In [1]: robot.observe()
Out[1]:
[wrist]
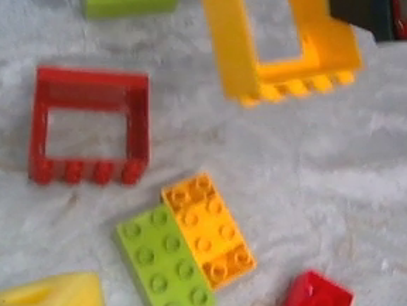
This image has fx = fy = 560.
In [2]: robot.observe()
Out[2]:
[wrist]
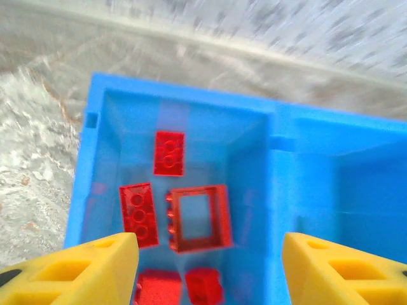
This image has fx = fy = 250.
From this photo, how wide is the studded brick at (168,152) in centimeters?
3.1 cm
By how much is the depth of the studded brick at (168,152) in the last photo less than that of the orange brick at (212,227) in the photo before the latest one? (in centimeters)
5.4 cm
